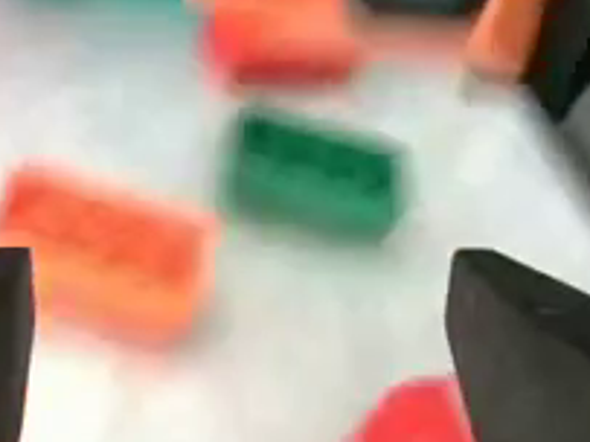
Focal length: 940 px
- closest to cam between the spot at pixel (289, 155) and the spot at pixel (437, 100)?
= spot at pixel (289, 155)
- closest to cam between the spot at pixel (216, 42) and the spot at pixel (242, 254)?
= spot at pixel (242, 254)
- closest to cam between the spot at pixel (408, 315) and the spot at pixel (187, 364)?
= spot at pixel (187, 364)
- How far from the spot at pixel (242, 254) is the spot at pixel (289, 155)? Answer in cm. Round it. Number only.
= 4
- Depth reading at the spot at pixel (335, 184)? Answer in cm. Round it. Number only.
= 34
